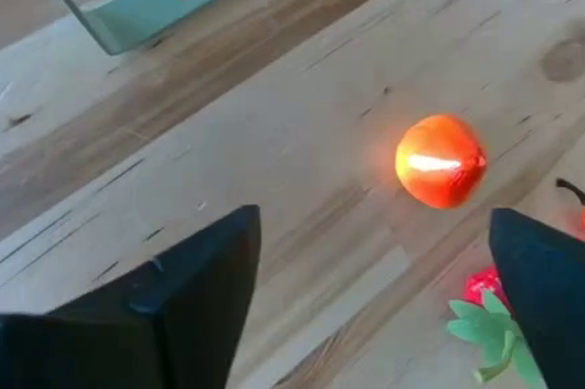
Q: The round orange-red fruit — how much sideways and how much up or down to line up?
A: 2.4 cm right, 0.7 cm up
Q: What forward distance along the tool axis separates the fingertips from the round orange-red fruit?
A: 2.9 cm
